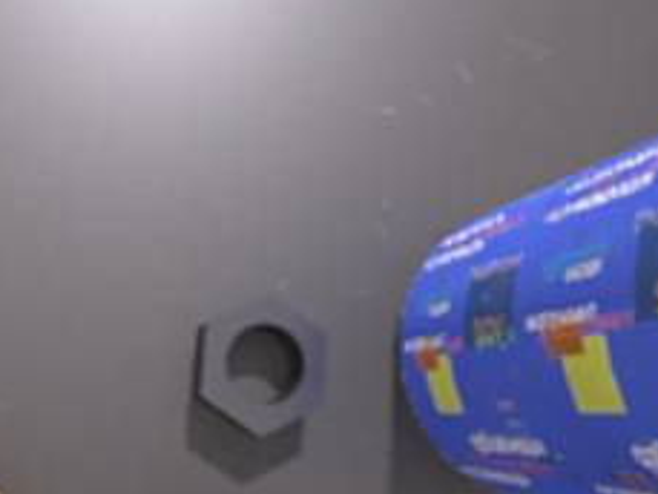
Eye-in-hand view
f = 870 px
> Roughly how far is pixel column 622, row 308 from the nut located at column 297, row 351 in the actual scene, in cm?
7.8 cm
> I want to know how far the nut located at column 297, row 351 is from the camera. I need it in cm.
18.4 cm
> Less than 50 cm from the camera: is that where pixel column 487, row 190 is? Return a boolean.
True
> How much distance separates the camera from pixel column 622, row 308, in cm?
12.2 cm
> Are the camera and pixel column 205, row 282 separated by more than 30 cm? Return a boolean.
False
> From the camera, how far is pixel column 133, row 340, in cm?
18.3 cm
